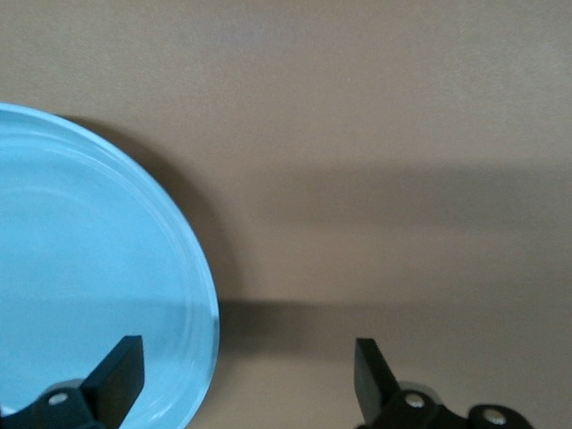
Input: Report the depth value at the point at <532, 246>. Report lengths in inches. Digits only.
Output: 7.5
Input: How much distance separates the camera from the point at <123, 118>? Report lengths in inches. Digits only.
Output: 7.0
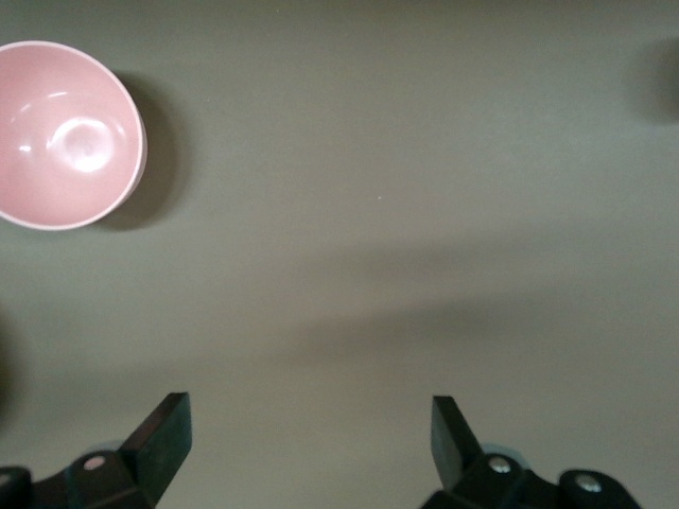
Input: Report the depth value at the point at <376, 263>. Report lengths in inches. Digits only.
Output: 15.4
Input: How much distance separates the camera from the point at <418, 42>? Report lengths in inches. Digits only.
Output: 14.7
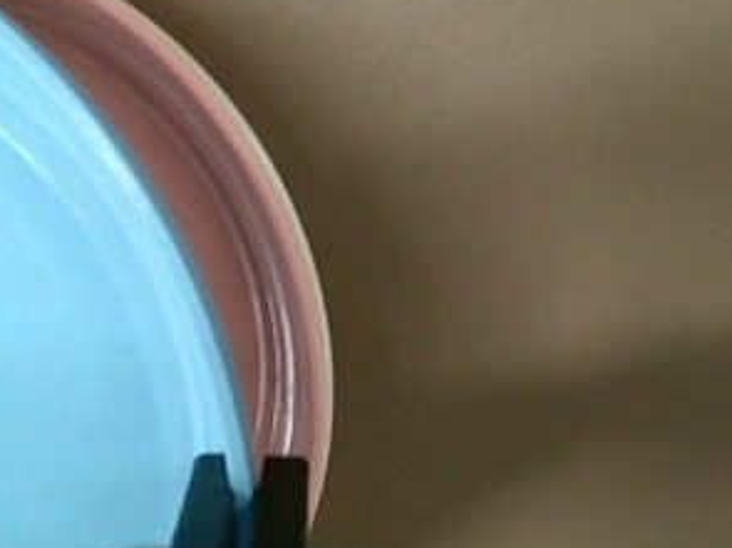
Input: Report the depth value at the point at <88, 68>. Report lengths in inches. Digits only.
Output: 7.2
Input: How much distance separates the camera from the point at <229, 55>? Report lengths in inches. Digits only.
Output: 8.8
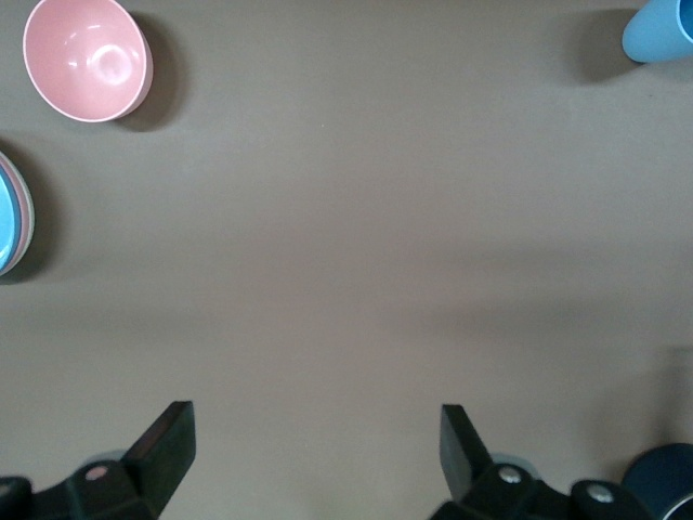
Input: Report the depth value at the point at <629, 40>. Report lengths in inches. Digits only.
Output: 18.2
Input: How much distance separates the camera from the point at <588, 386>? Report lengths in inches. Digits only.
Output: 22.5
